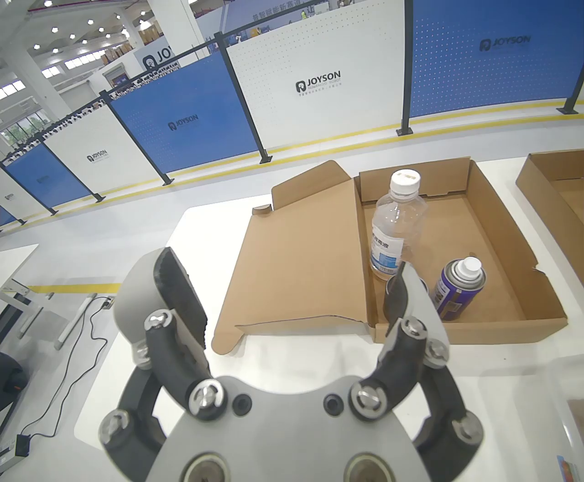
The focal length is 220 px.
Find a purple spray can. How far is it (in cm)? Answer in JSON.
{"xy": [458, 286], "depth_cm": 23.6}
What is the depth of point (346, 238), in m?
0.36
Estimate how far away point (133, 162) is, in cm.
281.6
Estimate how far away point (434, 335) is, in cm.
8.1
